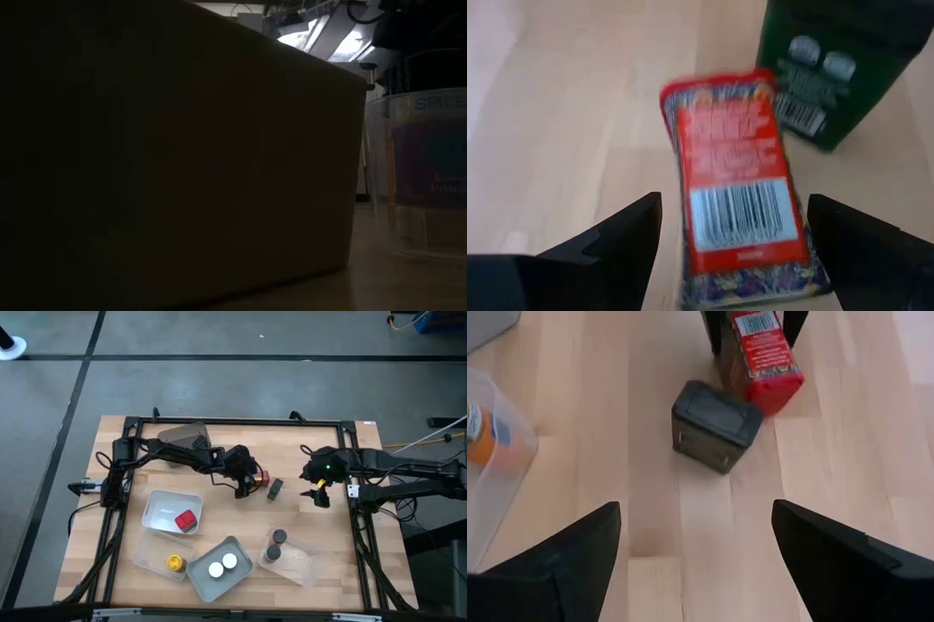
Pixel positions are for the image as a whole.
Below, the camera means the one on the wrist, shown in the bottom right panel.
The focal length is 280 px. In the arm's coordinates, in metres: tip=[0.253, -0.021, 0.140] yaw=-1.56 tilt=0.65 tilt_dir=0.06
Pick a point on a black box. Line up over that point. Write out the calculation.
Black box: pixel (715, 425)
Going straight down, the gripper lands at: (687, 533)
Offset right in the image ≈ 0.018 m
Offset up in the image ≈ 0.066 m
Image right, in the arm's axes = (cos(yaw), sin(yaw)) = (cos(-1.56), sin(-1.56)) = (0.011, -1.000)
Image up, in the arm's axes = (-sin(yaw), cos(yaw)) = (1.000, 0.011)
Move = offset right × image right + offset up × image up = 0.018 × (0.011, -1.000) + 0.066 × (1.000, 0.011) = (0.066, -0.017) m
Target = tip + move = (0.253, -0.021) + (0.066, -0.017) = (0.319, -0.038) m
Distance to move = √(0.066² + (-0.017)²) = 0.068 m
Lined up to begin with (within 0.02 m)? 0.068 ≥ 0.02, so no
